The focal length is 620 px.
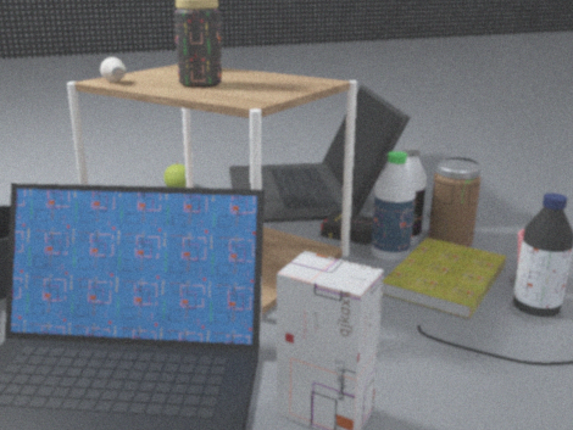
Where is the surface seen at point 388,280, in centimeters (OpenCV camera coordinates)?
(15.5, 10.0, 94.4)

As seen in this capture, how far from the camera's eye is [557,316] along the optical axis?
35.15 inches

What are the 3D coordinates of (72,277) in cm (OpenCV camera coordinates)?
(-27.9, 8.1, 79.4)

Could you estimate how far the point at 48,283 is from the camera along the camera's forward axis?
2.611ft

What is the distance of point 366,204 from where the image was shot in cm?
130.7

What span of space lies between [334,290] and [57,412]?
1.103 ft

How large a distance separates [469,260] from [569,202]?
442mm

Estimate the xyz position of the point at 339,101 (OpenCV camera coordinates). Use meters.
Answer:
(0.198, -0.425, 2.316)

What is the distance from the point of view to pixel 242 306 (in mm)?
780

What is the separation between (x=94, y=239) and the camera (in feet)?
2.602

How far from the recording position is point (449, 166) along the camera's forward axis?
3.501 feet

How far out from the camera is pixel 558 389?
0.738m

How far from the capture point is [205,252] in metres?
0.784

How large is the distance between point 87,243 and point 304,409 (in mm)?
352

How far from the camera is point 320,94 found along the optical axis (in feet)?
2.917

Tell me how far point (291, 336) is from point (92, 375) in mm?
260
